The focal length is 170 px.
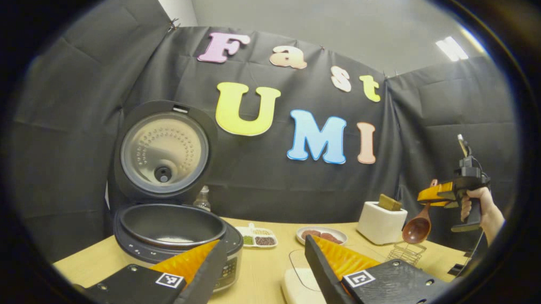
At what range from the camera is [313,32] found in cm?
114.3

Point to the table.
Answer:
(253, 303)

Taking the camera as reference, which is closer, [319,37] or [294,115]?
[294,115]

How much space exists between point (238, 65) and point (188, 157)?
801 millimetres

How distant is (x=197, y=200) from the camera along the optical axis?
0.52 metres

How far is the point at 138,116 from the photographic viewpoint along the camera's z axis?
0.840ft

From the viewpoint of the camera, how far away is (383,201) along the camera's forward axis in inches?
24.92

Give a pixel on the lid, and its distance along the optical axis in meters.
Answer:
[162,151], 0.343 meters

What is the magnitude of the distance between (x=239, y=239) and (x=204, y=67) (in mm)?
1008

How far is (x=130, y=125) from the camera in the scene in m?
0.25

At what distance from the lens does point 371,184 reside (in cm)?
105.8

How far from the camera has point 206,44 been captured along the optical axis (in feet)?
2.85

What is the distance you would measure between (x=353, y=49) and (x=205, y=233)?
1.89m

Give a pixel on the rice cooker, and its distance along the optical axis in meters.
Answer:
[173, 231], 0.320 meters

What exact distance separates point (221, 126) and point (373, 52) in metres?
1.84

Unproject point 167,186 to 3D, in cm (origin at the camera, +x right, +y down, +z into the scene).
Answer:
(-25.8, 9.8, 36.4)

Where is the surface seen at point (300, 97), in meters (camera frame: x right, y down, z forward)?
(0.181, -0.372, 0.966)

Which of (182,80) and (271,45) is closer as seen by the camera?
(182,80)

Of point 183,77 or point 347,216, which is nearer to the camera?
point 183,77

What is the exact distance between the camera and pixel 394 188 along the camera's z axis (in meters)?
1.12
